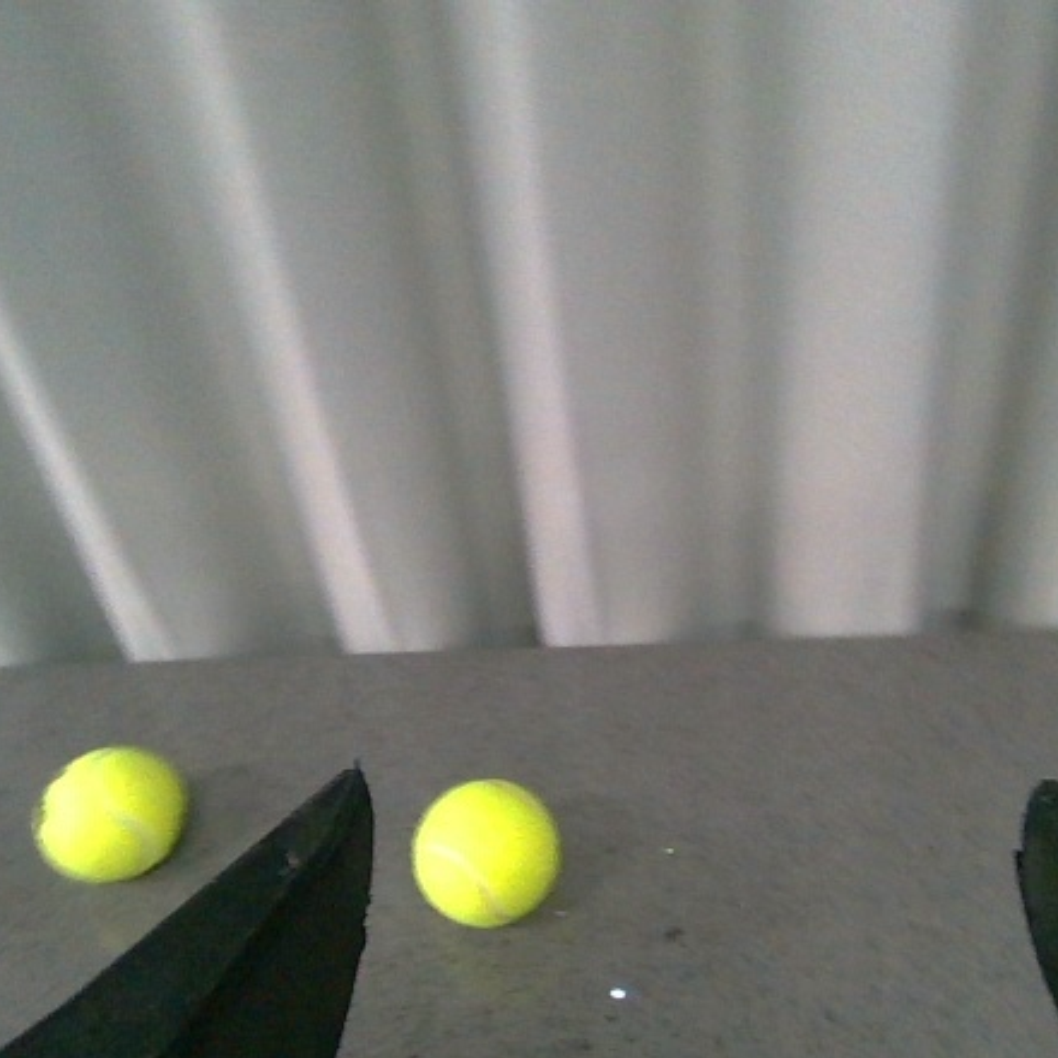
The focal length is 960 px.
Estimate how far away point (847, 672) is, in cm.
61.6
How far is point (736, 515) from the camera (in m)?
0.64
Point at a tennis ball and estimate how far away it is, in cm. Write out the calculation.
Pixel: (489, 842)
Endpoints: (486, 780), (486, 926)
Size in pixels = 926 - 780 = 146 px
True size ≈ 6.8 cm
Depth = focal length * true size / size in pixels = 960 * 6.8 / 146 = 44.7 cm
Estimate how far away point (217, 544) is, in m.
0.66
